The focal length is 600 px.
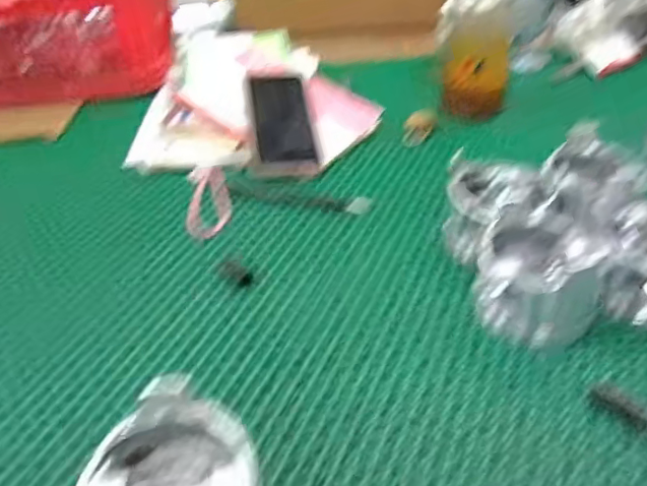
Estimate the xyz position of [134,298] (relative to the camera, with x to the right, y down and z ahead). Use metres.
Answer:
(-0.159, 0.047, 0.508)

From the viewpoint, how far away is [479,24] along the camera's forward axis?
0.668 m

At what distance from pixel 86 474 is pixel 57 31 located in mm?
633

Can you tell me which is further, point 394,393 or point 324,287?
point 324,287

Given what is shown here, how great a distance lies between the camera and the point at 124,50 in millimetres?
795

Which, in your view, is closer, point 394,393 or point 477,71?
point 394,393

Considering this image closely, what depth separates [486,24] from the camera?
668mm

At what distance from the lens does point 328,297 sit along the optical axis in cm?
49.0

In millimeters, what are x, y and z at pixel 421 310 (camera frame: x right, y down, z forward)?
(76, 53, 470)

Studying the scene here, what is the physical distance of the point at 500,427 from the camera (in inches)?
15.06

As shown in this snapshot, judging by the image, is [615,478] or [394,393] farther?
[394,393]

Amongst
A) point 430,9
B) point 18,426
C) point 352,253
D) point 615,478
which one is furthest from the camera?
point 430,9

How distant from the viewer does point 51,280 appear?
0.541 m

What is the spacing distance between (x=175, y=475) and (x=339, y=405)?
0.379ft

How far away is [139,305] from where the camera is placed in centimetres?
49.9

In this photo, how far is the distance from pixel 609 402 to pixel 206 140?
46.7 cm

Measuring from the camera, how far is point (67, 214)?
621 mm

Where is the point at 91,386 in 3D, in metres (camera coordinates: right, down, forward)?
(-0.164, 0.102, 0.426)

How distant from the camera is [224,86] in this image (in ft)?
2.267

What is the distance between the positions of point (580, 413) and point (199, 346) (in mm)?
268

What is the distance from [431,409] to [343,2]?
664 mm

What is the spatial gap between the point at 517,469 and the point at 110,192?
0.484m

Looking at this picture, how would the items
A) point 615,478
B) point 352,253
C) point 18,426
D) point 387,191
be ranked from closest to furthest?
1. point 615,478
2. point 18,426
3. point 352,253
4. point 387,191
